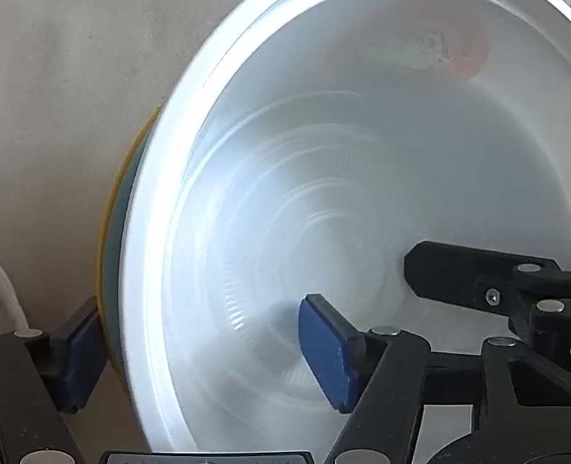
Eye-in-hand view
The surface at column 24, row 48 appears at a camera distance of 0.252 meters.
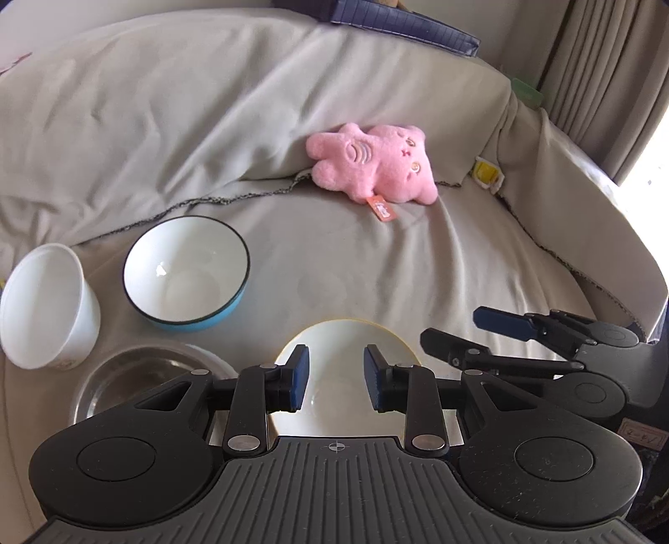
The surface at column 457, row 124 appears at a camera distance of 0.613 meters.
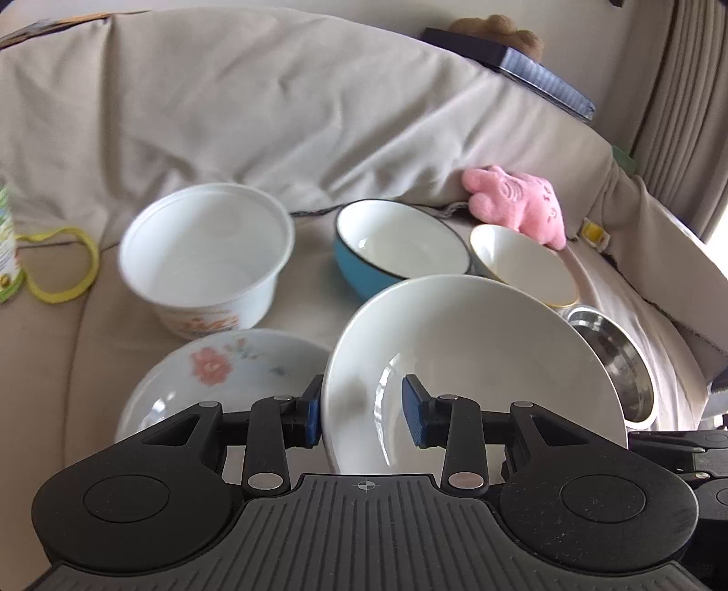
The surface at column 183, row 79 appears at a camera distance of 0.301 meters.
